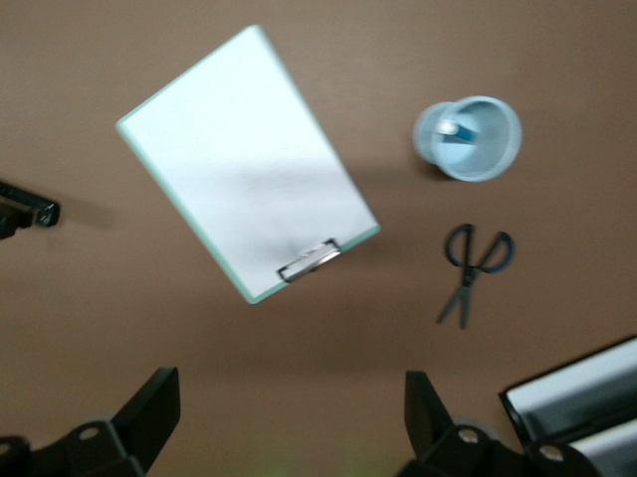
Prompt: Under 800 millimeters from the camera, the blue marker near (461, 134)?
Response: Yes.

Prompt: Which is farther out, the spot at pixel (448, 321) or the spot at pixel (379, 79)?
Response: It's the spot at pixel (448, 321).

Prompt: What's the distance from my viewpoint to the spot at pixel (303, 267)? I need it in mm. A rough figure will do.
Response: 554 millimeters.

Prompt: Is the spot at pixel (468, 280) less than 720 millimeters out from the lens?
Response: Yes.

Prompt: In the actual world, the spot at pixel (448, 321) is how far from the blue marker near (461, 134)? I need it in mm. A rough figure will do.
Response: Looks like 279 millimeters.

